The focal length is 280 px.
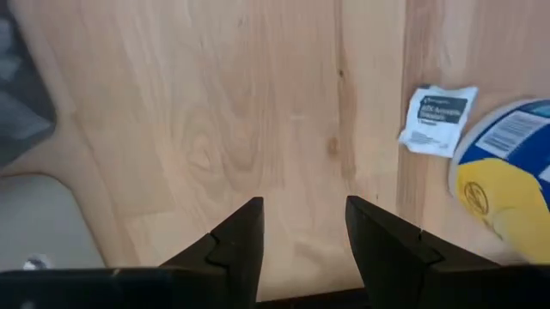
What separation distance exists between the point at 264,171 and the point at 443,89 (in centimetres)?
14.7

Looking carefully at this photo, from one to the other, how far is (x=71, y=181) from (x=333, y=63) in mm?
217

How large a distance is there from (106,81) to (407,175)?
23.7cm

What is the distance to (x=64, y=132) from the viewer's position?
20.0 cm

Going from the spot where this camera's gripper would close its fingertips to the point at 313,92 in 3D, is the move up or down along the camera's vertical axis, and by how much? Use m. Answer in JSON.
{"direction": "up", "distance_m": 0.065}

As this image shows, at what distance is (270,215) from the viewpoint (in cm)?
23.7

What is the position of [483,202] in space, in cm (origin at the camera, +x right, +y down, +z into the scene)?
(14.6, 3.2, 19.5)

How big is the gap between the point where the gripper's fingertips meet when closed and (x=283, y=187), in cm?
11.8

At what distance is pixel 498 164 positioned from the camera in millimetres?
181

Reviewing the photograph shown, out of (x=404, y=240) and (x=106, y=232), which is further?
(x=106, y=232)

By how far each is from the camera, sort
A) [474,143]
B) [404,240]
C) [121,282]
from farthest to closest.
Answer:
[474,143]
[404,240]
[121,282]

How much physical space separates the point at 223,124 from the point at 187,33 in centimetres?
6.5

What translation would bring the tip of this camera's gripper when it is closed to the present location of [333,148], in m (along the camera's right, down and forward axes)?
(0.033, -0.026, 0.107)

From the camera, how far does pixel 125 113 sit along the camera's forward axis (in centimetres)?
19.7

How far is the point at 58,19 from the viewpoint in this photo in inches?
6.78

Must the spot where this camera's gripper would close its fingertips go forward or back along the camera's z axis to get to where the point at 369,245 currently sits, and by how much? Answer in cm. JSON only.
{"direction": "back", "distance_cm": 2.6}

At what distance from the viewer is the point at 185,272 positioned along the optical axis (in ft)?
0.130

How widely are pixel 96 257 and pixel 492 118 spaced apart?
341 mm

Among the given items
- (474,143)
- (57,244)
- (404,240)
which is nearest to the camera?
(404,240)

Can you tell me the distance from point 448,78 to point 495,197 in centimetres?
8.8

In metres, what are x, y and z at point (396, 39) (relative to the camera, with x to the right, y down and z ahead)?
(0.081, -0.080, 0.188)

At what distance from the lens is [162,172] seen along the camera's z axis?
0.710 feet

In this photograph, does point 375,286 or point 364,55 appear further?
point 364,55

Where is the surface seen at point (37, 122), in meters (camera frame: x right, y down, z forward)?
(-0.166, -0.024, 0.190)

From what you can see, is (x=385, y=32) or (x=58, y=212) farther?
(x=58, y=212)

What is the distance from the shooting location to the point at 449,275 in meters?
0.051

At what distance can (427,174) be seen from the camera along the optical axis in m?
0.229
